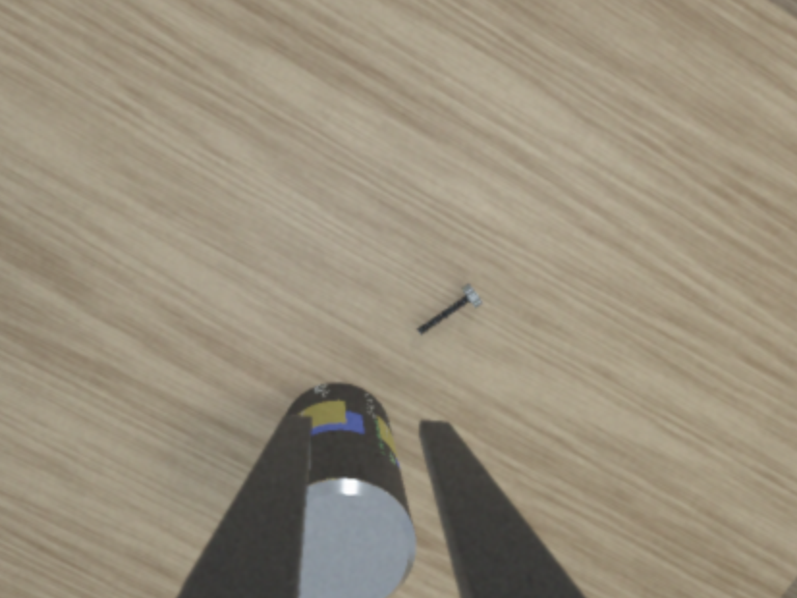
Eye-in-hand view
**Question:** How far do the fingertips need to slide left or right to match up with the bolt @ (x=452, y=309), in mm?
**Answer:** 59 mm to the right, roughly.

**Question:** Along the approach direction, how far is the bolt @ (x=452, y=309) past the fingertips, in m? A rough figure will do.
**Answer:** 0.22 m forward.

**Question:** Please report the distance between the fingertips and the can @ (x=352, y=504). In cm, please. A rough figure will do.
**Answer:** Roughly 14 cm.

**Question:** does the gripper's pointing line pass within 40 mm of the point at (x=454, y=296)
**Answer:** No

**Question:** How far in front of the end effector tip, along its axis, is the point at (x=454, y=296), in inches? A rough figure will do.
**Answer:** 9 in more.

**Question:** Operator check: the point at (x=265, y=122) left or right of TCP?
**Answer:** Left, no doubt.

